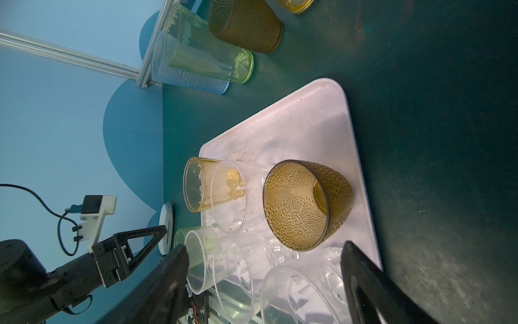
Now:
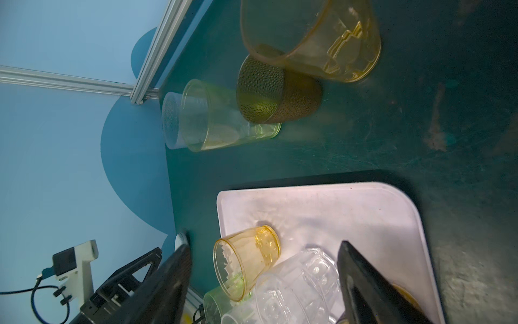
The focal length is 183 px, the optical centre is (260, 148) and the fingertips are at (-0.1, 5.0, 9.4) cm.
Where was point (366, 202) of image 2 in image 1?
[311, 107]
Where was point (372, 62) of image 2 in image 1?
out of view
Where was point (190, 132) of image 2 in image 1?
[168, 55]
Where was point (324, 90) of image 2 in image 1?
[284, 24]
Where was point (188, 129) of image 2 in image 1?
[167, 55]
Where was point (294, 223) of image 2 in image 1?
[258, 151]
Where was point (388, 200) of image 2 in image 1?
[327, 97]
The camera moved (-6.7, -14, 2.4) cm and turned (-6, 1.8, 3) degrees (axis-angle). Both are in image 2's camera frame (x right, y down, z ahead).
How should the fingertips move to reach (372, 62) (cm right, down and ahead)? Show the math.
Match in image 1: out of view, so can't triangulate
Estimated depth ≈ 19.8 cm
Right of the camera ≈ 12.2 cm
Down from the camera ≈ -8.7 cm
From the fingertips = (right, down, depth) - fingertips = (12.2, -8.7, 19.8) - (-0.1, 5.0, 9.4) = (12.3, -13.7, 10.4) cm
Would the fingertips close on that exact spot? no
